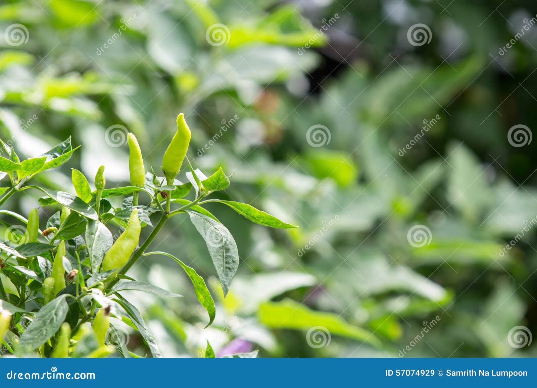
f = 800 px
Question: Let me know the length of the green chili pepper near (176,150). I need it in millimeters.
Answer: around 30 millimeters

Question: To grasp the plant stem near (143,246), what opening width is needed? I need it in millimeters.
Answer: around 3 millimeters

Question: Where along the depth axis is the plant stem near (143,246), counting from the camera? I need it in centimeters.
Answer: around 34.4 centimeters

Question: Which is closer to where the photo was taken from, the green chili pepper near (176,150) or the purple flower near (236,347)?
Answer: the green chili pepper

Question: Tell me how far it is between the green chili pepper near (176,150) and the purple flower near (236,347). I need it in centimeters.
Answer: around 24.6 centimeters

